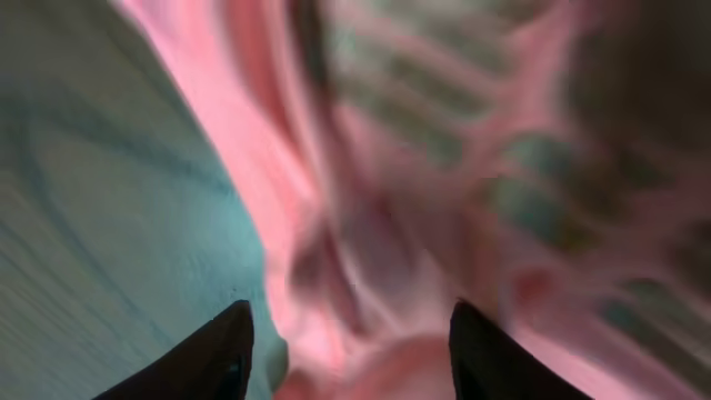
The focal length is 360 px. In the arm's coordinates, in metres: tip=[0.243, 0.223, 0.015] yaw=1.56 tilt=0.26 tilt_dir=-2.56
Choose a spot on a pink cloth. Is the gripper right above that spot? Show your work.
Pink cloth: pixel (386, 242)
Spot straight below the gripper: (361, 292)
Gap right in the image: about 0.007 m
Gap up in the image: about 0.018 m
Image right, in the arm's axes = (cos(yaw), sin(yaw)) = (cos(1.56), sin(1.56)) = (0.011, 1.000)
Image up, in the arm's axes = (-sin(yaw), cos(yaw)) = (-1.000, 0.011)
Move = gap right * image right + gap up * image up = 0.007 * (0.011, 1.000) + 0.018 * (-1.000, 0.011) = (-0.018, 0.007) m
Target = tip + move = (0.243, 0.223) + (-0.018, 0.007) = (0.225, 0.230) m
Distance to move = sqrt((-0.018)^2 + 0.007^2) = 0.019 m
Lined up (within 0.02 m)? 0.019 < 0.02, so yes
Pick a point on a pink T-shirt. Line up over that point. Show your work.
Pink T-shirt: pixel (460, 143)
Spot straight below the gripper: (361, 292)
Gap right in the image: about 0.027 m
Gap up in the image: about 0.048 m
Image right, in the arm's axes = (cos(yaw), sin(yaw)) = (cos(1.56), sin(1.56)) = (0.011, 1.000)
Image up, in the arm's axes = (-sin(yaw), cos(yaw)) = (-1.000, 0.011)
Move = gap right * image right + gap up * image up = 0.027 * (0.011, 1.000) + 0.048 * (-1.000, 0.011) = (-0.048, 0.028) m
Target = tip + move = (0.243, 0.223) + (-0.048, 0.028) = (0.195, 0.251) m
Distance to move = sqrt((-0.048)^2 + 0.028^2) = 0.056 m
Lined up before the move (within 0.02 m)? 0.056 >= 0.02, so no
